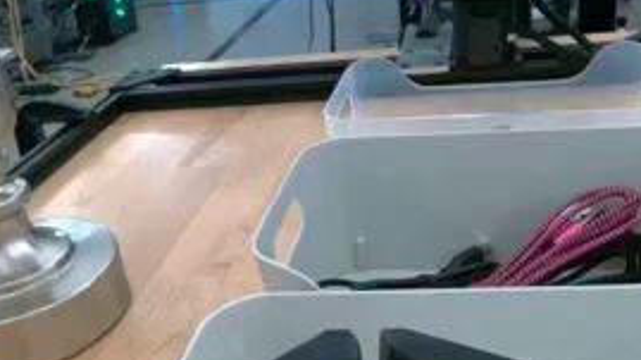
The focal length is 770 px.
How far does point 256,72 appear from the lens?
2.724 feet

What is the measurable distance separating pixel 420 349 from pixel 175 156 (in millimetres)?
607

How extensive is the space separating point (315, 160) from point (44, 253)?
164 millimetres

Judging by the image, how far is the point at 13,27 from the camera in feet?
13.814

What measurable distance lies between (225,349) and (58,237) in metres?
0.213

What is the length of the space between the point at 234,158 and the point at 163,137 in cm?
10.8

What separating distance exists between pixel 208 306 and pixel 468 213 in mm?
156

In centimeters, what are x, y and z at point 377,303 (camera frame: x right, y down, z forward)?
(2.0, 4.4, 27.5)

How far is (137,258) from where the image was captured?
50.6 cm

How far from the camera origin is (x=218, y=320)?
276mm

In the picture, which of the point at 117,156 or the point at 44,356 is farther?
the point at 117,156

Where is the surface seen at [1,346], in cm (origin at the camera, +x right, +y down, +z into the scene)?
(-16.6, 8.7, 38.8)

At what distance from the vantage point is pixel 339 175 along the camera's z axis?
0.423 metres

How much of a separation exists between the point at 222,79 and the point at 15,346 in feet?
1.547

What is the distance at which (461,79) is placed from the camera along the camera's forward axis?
72.3cm

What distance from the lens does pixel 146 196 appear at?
59.8 cm

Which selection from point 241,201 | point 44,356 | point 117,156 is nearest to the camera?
point 44,356

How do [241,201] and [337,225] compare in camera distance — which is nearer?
[337,225]

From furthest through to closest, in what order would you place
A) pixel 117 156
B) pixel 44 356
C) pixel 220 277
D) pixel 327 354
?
pixel 117 156, pixel 220 277, pixel 44 356, pixel 327 354

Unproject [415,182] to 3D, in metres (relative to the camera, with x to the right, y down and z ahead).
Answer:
(0.051, 0.002, 0.420)

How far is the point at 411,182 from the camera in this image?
1.380ft

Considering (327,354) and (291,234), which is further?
(291,234)

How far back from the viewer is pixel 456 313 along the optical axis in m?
0.270
